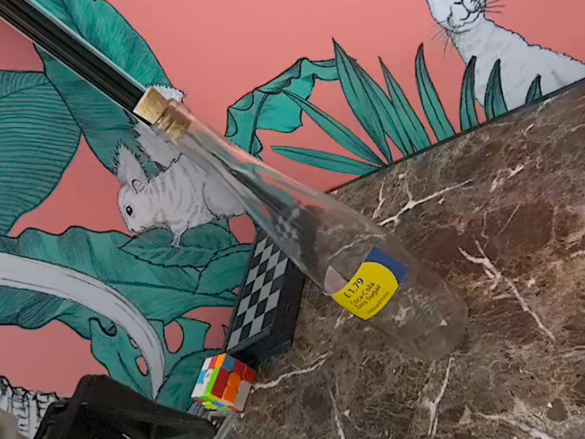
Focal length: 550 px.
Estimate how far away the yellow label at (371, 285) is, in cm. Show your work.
Actual size ≈ 5.6 cm
Endpoints: (350, 311), (394, 260)
Apparent size = √((394 - 350)² + (311 - 260)²) = 67 px
Depth = focal length · actual size / apparent size = 550 · 5.6 / 67 = 46.0 cm
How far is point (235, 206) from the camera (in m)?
1.01
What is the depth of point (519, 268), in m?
0.51
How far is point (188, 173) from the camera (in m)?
0.96
